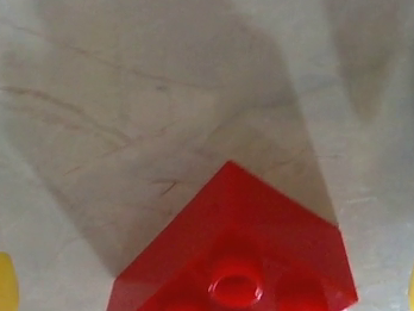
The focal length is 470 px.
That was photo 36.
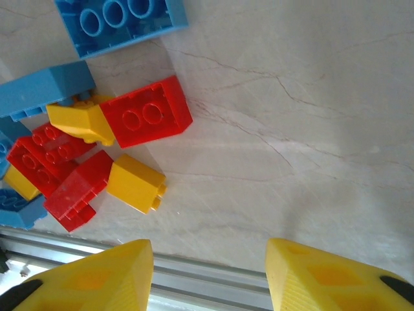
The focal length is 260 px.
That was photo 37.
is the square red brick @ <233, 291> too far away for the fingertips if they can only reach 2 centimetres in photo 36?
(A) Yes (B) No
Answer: B
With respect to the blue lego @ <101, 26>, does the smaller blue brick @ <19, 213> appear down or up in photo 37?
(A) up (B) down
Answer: B
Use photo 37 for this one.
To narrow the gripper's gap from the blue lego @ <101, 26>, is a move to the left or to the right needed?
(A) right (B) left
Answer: B
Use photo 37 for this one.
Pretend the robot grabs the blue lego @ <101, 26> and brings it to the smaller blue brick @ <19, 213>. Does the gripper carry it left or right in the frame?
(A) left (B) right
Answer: A
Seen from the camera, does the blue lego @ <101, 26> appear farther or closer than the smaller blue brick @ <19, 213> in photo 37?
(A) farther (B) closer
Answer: B
